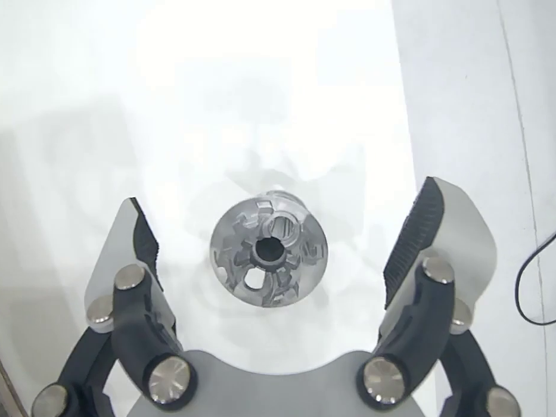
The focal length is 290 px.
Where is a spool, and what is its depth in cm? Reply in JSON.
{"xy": [268, 254], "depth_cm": 13.8}
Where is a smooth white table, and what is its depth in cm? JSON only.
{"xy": [95, 37], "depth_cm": 17.7}
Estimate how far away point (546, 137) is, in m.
0.78
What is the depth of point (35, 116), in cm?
18.7
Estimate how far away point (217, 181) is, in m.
0.19
